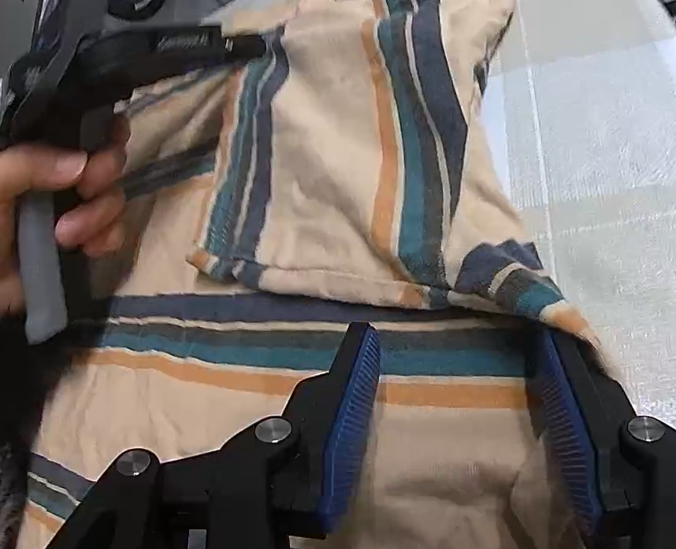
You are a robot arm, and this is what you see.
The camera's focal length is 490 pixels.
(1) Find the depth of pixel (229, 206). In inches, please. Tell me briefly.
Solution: 10.2 inches.
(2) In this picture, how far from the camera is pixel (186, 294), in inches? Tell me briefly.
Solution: Close to 10.1 inches.
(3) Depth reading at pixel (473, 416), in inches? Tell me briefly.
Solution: Somewhere near 5.6 inches.
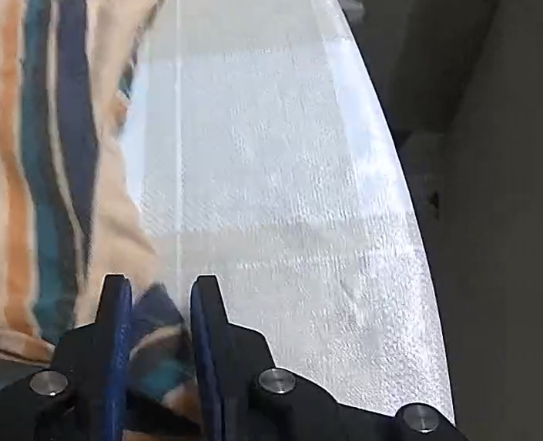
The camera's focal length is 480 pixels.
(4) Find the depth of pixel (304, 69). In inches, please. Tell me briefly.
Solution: 7.4 inches.
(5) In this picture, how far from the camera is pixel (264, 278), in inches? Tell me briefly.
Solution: Close to 6.1 inches.
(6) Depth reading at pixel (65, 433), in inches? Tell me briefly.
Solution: Somewhere near 2.6 inches.
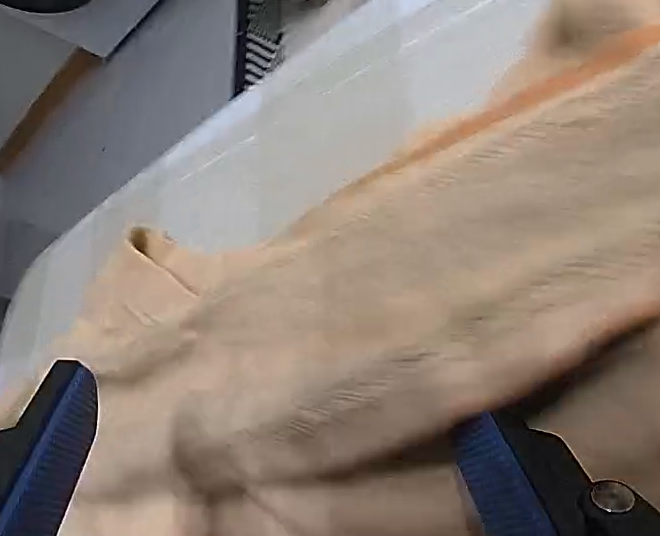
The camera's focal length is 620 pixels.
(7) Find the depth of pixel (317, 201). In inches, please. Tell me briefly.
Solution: 8.9 inches.
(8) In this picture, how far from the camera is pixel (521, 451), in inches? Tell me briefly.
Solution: Close to 3.4 inches.
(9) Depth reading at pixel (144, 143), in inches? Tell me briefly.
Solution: Somewhere near 66.4 inches.
